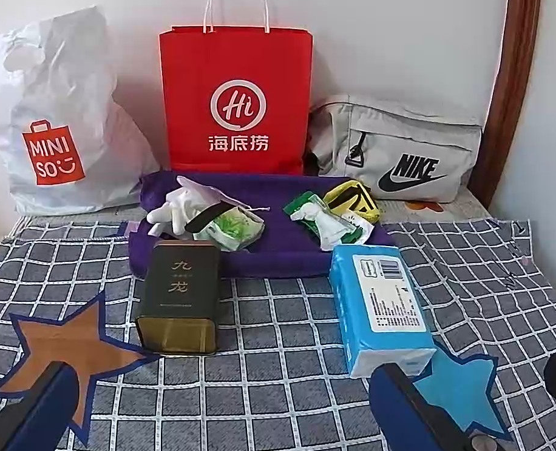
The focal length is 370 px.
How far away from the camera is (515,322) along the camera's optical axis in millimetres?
455

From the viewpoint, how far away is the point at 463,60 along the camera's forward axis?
27.39 inches

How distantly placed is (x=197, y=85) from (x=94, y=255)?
29.6cm

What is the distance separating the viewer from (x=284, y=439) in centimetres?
30.6

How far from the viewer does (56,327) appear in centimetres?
36.8

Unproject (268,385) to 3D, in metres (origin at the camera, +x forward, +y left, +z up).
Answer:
(0.355, 0.007, -0.162)

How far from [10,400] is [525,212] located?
3.225 ft

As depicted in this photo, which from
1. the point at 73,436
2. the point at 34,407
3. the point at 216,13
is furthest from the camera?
the point at 216,13

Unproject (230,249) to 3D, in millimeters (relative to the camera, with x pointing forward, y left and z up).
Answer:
(480, 61, -31)

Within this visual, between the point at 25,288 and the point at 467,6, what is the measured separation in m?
0.956

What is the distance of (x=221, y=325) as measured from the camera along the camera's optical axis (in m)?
0.413

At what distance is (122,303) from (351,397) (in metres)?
0.284

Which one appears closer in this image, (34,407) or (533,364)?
(34,407)

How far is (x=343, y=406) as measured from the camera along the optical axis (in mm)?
339

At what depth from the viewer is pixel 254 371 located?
366mm

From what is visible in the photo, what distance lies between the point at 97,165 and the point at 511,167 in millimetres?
867

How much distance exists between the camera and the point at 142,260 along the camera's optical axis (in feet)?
1.443

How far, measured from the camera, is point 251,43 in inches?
20.03

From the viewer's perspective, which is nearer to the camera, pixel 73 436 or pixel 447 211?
pixel 73 436

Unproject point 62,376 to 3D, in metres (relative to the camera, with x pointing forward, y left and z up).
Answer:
(0.088, 0.061, -0.043)

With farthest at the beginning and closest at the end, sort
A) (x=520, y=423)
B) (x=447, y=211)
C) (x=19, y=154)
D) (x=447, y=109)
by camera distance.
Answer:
(x=447, y=109)
(x=447, y=211)
(x=19, y=154)
(x=520, y=423)

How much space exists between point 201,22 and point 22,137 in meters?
0.356

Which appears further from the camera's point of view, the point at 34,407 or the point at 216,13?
the point at 216,13
